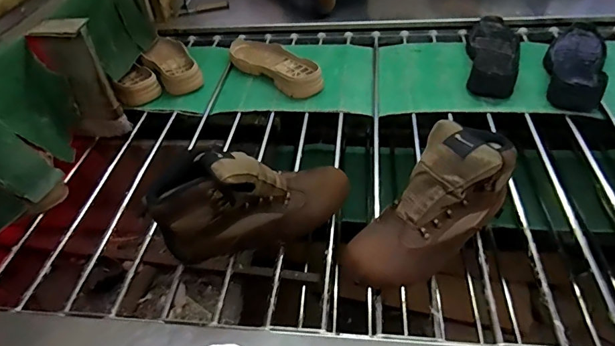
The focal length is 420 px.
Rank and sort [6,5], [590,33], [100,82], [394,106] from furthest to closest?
[590,33] > [394,106] > [100,82] > [6,5]

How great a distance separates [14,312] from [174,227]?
24.3 cm

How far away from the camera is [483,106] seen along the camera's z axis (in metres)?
0.84

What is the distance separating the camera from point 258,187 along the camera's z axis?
55.5cm

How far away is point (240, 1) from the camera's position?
122.8 cm

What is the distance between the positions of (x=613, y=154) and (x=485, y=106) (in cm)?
57.1

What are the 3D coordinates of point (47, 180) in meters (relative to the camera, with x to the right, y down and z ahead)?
(-0.415, 0.012, 0.662)

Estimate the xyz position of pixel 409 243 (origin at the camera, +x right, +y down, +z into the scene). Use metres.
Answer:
(0.130, 0.090, 0.542)

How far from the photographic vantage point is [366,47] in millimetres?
1048

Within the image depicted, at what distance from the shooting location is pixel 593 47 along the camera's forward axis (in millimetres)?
927

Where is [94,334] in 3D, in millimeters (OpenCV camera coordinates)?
(-264, 201, 516)

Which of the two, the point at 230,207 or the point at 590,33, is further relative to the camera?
the point at 590,33

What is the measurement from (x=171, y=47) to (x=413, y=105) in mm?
614

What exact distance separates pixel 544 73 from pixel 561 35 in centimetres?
14.5

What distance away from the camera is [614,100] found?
81.0 centimetres

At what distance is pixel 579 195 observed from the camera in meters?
1.08

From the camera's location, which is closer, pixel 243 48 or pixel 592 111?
pixel 592 111

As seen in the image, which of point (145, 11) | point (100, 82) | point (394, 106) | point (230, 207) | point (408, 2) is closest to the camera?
point (230, 207)

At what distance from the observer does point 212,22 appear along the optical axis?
1.16 metres

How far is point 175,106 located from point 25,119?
1.008ft

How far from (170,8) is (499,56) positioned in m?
0.84

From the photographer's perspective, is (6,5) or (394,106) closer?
(6,5)

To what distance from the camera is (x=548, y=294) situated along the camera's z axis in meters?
0.55
